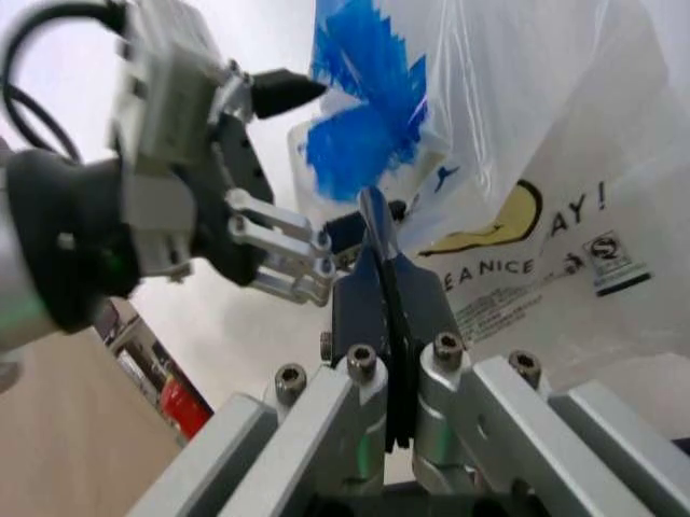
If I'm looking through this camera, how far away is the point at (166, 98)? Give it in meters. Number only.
0.144
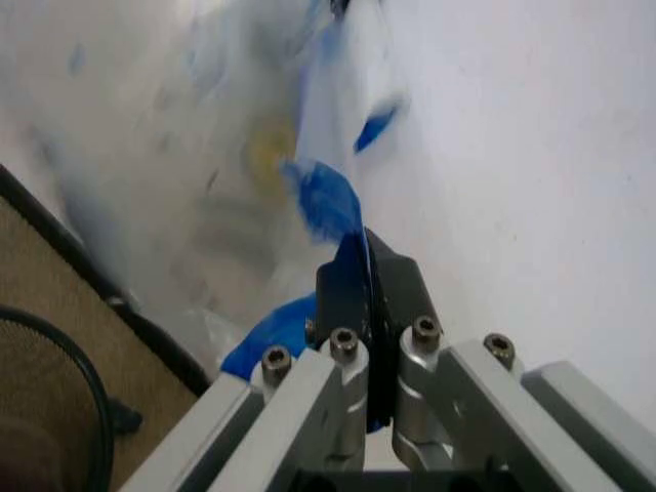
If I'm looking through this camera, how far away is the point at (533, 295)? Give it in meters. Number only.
0.350
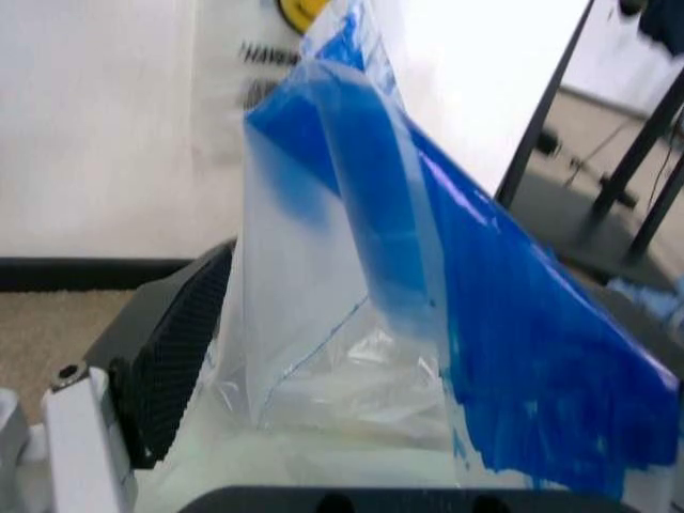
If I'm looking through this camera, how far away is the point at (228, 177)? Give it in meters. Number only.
0.550
